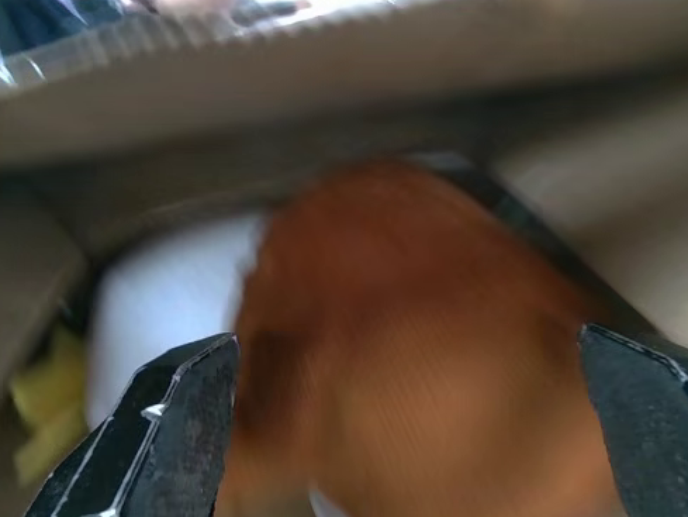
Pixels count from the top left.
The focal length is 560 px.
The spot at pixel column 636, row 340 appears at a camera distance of 8.3 cm.
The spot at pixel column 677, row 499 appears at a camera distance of 7.0 cm.
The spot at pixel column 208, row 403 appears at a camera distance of 8.7 cm.
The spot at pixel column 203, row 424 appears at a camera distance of 8.4 cm.
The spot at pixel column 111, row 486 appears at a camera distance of 6.1 cm.
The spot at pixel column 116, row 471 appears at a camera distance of 6.2 cm.
